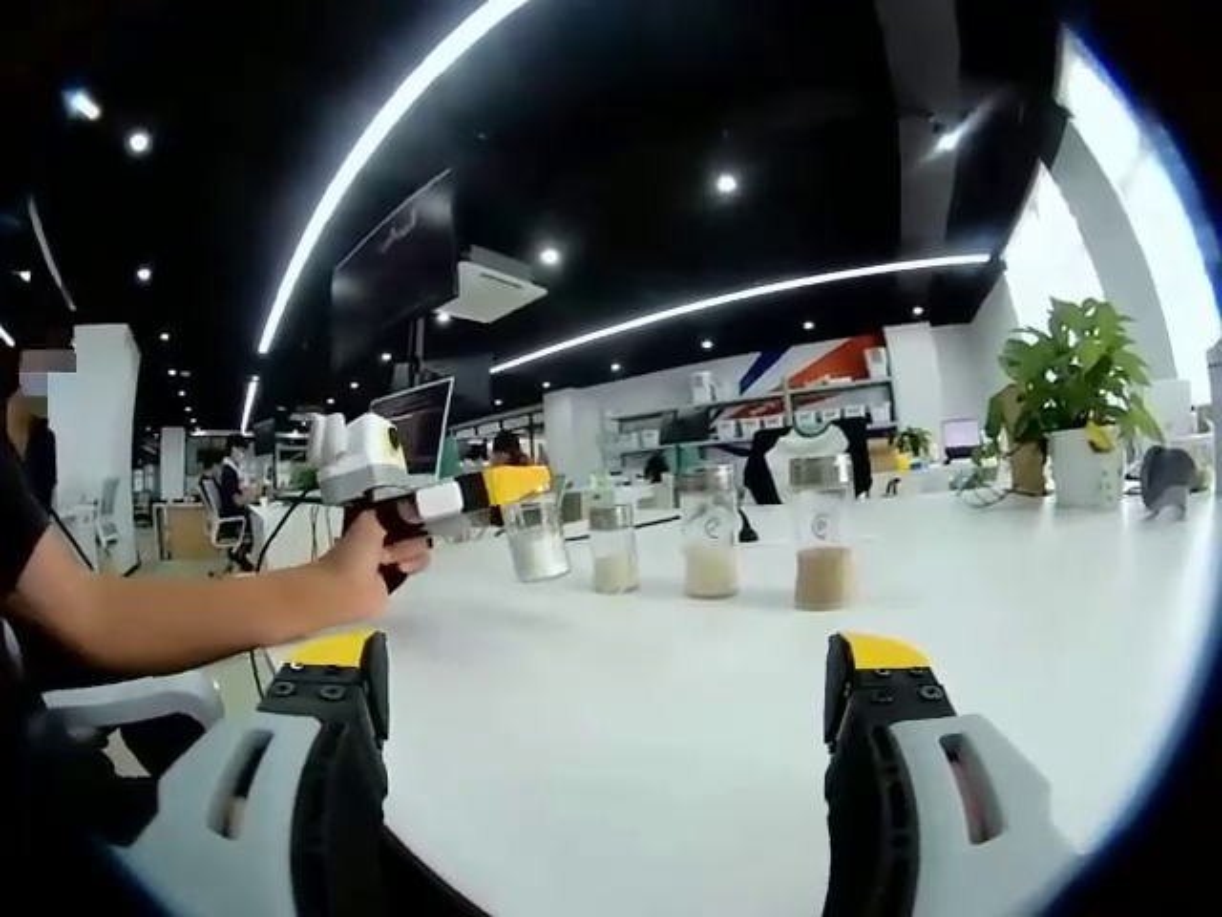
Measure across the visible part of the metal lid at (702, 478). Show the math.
True size ~ 5.0 cm
Endpoints: (678, 478), (734, 478)
Apparent size = 734 - 678 = 56 px
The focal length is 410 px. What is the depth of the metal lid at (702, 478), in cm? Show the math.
Distance from the camera = focal length * true size / apparent size = 410 * 5.0 / 56 = 36.6 cm
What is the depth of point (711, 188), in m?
2.526
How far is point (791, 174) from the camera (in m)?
2.232
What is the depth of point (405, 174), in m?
2.029
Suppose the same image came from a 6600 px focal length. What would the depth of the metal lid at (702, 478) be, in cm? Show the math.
Distance from the camera = focal length * true size / apparent size = 6600 * 5.0 / 56 = 589.3 cm
